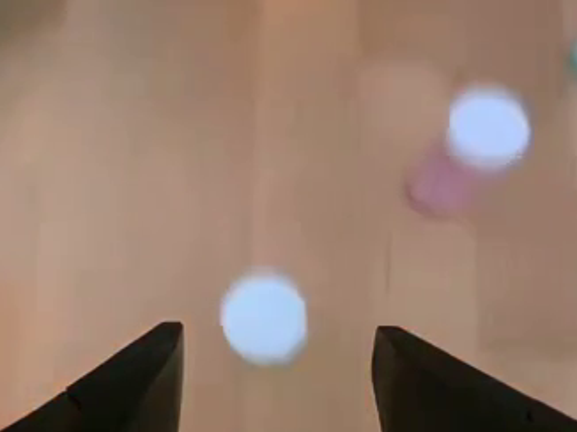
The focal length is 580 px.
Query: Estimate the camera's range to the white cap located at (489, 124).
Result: Approximately 18.5 cm.
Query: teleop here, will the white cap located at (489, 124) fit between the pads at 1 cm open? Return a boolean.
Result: false
